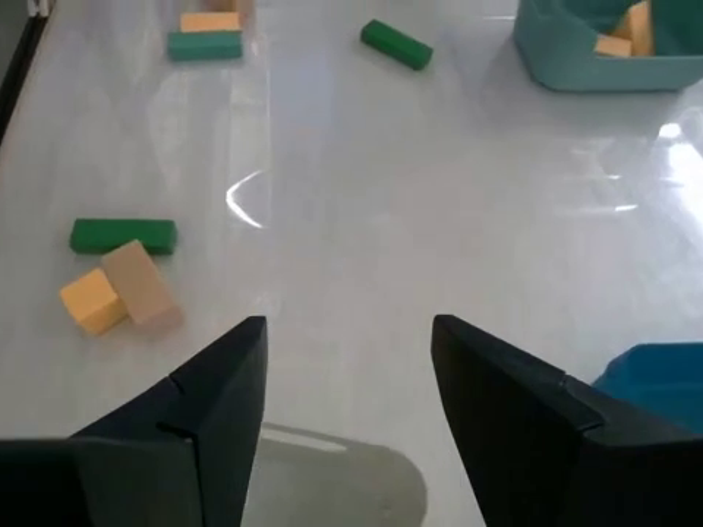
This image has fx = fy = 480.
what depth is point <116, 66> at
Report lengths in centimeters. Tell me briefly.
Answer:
From the lens, point <116, 66> is about 44.6 cm away.
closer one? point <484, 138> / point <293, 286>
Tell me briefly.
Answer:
Of point <484, 138> and point <293, 286>, the camera is closer to point <293, 286>.
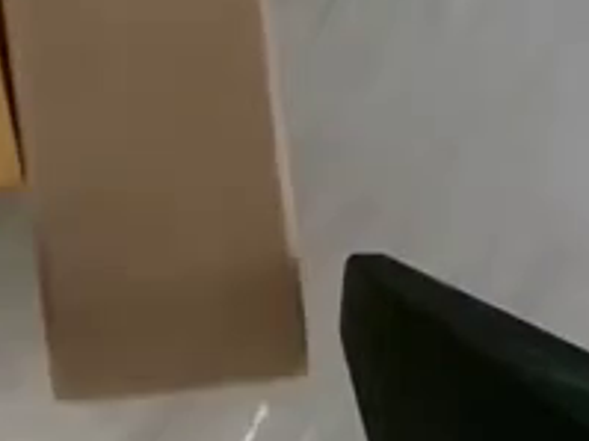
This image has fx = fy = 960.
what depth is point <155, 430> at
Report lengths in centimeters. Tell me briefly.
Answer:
From the lens, point <155, 430> is about 13.8 cm away.
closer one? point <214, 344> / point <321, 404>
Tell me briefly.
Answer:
Of point <214, 344> and point <321, 404>, the camera is closer to point <214, 344>.
